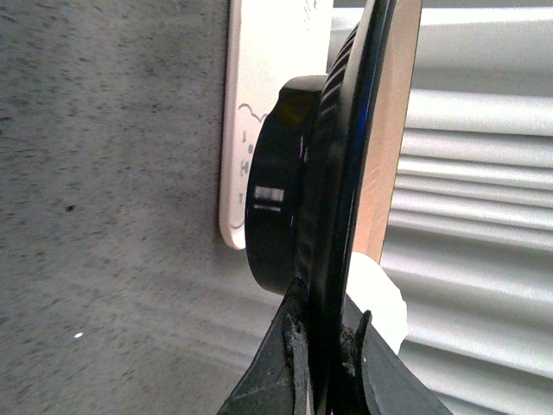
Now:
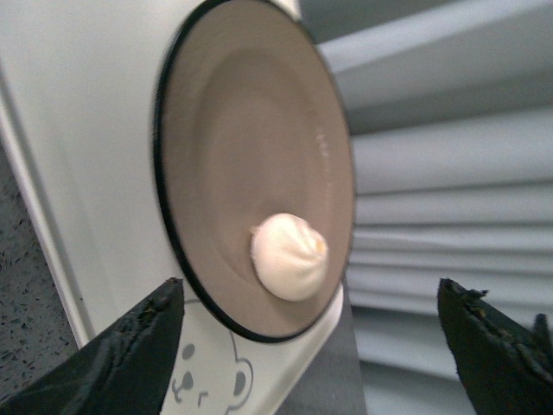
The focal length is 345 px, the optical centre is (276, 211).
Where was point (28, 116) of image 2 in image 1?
out of view
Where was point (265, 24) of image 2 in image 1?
out of view
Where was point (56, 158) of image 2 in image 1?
out of view
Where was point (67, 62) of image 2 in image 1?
out of view
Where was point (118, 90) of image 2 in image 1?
out of view
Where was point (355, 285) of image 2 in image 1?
hidden
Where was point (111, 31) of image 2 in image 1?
out of view
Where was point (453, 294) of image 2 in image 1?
on the gripper
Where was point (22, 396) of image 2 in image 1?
on the gripper
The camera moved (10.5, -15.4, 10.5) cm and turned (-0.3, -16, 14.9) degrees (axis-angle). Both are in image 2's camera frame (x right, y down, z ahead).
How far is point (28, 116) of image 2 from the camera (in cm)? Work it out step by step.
Match in image 1: out of view, so can't triangulate
Estimated depth ≈ 15.3 cm
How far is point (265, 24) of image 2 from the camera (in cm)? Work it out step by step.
Match in image 1: out of view, so can't triangulate
Estimated depth ≈ 23.4 cm
